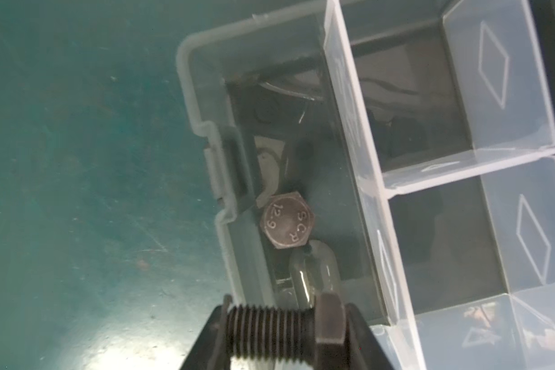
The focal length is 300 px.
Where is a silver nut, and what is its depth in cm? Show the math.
Pixel: (286, 218)
Edges: (261, 226), (314, 215)
Apparent span = √((314 − 261)² + (226 − 215)²) = 54 px
Physical span ≈ 2.8 cm
Depth = focal length × physical span ÷ apparent span = 300 × 2.8 ÷ 54 = 15.6 cm
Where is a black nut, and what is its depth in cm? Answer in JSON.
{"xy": [331, 349], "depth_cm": 7.3}
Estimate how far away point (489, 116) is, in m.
0.14
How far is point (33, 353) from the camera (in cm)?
17.8
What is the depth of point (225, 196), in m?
0.13
